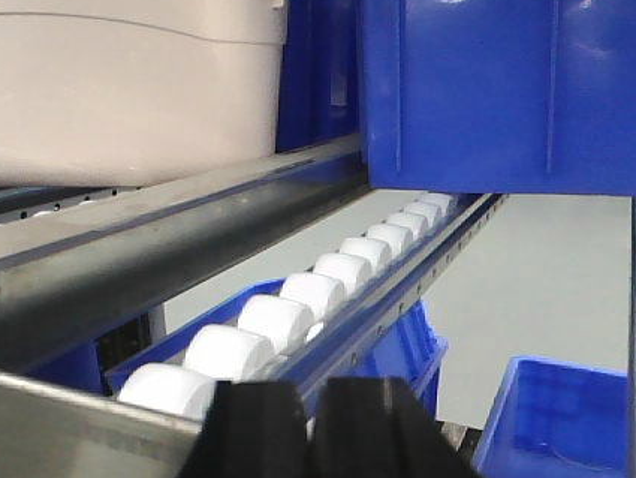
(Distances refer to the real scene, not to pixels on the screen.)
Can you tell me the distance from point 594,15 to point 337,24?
0.264m

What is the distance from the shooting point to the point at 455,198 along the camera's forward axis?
52.4 centimetres

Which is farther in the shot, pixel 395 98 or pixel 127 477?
pixel 395 98

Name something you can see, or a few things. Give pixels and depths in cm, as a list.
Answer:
- white bin [51, 65]: 44.7 cm

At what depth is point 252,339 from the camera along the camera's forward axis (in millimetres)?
256

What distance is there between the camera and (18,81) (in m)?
0.448

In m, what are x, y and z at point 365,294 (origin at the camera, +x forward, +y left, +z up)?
(0.345, -0.022, -0.026)

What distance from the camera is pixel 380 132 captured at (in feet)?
1.756

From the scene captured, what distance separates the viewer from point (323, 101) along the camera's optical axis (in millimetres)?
685

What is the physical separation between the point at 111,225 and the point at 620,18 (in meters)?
0.331

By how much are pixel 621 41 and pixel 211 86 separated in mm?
254

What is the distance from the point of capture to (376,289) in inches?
13.95

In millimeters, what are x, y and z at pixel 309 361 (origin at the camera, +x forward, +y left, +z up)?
(267, 3, -44)

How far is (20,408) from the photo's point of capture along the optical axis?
162 mm

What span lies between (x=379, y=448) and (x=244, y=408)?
1.9cm

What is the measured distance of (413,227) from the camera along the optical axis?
437mm

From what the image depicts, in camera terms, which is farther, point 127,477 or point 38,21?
point 38,21
